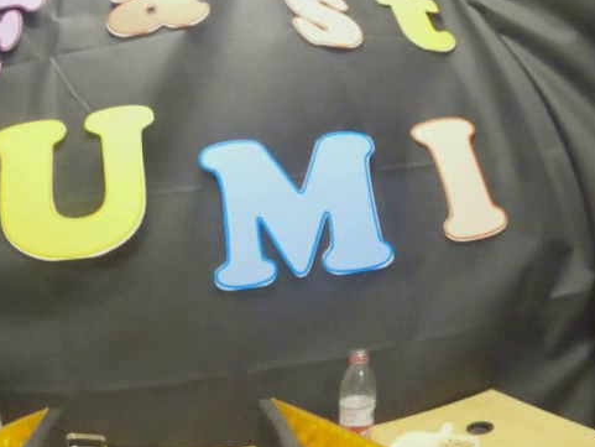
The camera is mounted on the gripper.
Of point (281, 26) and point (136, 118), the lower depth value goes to point (136, 118).
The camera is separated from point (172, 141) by 0.739 m.
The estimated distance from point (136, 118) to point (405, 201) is 0.591 m.
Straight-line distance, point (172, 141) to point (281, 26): 0.469 m.
